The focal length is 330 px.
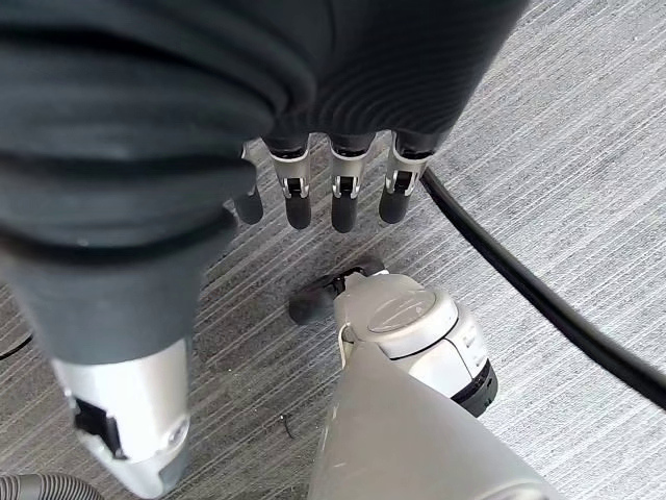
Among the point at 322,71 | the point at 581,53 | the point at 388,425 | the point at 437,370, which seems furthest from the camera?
the point at 581,53

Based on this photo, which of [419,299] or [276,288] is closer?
[419,299]

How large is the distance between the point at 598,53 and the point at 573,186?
20.9cm

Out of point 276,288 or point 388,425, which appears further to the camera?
point 276,288

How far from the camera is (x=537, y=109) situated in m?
0.53

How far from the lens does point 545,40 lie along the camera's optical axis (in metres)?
0.51

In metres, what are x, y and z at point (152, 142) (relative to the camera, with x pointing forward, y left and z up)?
(0.048, 0.024, 0.018)

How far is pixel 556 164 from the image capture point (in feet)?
1.76

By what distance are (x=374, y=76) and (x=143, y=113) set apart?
4.8 cm

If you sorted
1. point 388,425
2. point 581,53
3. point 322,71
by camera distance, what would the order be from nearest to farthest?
point 322,71
point 388,425
point 581,53

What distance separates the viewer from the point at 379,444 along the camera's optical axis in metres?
0.15

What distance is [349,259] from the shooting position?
571mm

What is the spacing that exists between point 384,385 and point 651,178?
0.65 m

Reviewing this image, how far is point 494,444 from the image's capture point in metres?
0.14

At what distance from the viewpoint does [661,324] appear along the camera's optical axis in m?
0.56

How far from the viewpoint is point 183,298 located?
0.06 metres

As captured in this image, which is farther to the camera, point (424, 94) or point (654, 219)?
point (654, 219)

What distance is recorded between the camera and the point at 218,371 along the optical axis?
60.8 cm

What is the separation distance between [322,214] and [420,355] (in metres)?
0.36

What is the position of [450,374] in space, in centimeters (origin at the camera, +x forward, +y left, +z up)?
(23.9, -9.7, -7.8)

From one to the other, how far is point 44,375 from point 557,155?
3.237 ft

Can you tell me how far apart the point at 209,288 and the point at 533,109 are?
616 mm

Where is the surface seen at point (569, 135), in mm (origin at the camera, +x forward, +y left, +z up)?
(529, -409, 211)
